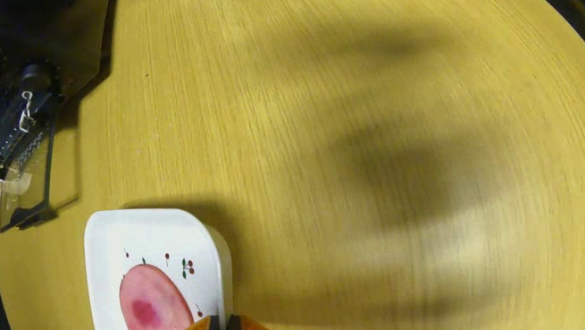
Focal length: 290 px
depth at the point at (x=164, y=104) ... 22.3 cm
camera range to the plate seen at (x=152, y=238) ... 17.9 cm
the flat pink slice seen at (x=152, y=307) z-depth ... 16.8 cm
the oven seen at (x=28, y=63) z-depth ... 17.4 cm
the point at (x=434, y=79) distance from lens ... 15.2 cm
range to the point at (x=238, y=89) ... 19.7 cm
distance from the point at (x=434, y=79) to the plate seen at (x=152, y=238) ... 21.8 cm
